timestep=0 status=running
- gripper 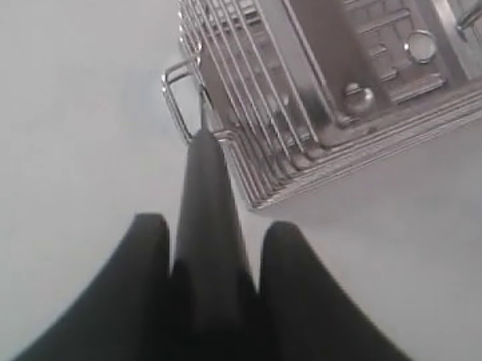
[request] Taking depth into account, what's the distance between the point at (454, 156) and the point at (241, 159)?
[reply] Roughly 12.3 centimetres
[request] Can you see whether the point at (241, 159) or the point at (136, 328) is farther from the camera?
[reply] The point at (241, 159)
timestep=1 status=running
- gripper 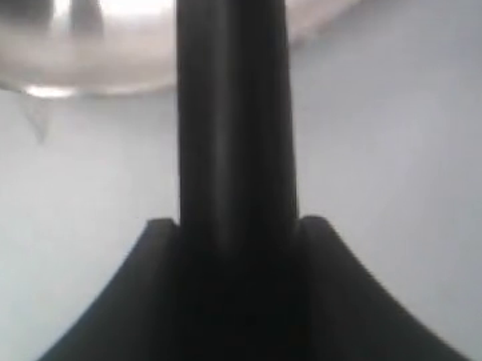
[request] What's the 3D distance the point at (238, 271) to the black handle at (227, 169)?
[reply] Roughly 1.6 centimetres
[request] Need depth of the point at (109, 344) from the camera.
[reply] Roughly 8.3 centimetres
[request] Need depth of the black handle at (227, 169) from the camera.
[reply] Roughly 10.4 centimetres
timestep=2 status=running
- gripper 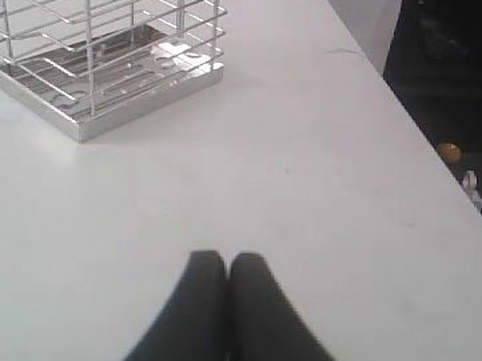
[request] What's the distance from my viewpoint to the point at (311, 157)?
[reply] Roughly 48.9 centimetres
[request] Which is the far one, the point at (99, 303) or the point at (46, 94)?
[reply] The point at (46, 94)
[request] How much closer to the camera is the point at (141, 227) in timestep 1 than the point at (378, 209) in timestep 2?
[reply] 24.4 centimetres
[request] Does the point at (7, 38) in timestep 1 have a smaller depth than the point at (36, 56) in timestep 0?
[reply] Yep
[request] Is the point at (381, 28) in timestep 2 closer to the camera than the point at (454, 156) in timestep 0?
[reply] Nope
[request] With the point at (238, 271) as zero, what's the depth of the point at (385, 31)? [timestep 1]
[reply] Roughly 6.6 centimetres
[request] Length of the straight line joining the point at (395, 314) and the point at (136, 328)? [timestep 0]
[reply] Roughly 28.0 centimetres
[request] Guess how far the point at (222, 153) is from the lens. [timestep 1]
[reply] Roughly 10.4 centimetres
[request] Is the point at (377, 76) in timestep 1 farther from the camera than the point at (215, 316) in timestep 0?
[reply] Yep
